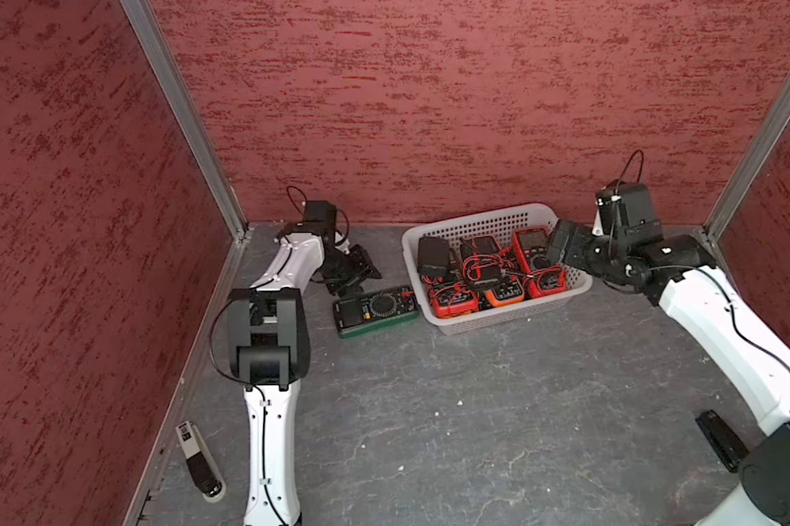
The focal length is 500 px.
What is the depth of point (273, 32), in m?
0.899
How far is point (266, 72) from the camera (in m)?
0.958
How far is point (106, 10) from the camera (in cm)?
79.9
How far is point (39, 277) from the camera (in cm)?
67.0
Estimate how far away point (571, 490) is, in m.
0.844
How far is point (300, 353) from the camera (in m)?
0.669
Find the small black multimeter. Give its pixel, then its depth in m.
(482, 259), 0.969 m
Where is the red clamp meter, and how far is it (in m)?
(545, 274), 1.017 m
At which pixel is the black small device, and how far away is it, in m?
(432, 255), 1.061 m
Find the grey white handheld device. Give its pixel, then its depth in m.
(210, 483), 0.797 m
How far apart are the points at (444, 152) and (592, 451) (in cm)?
67.8
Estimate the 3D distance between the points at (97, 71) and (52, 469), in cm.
59.5
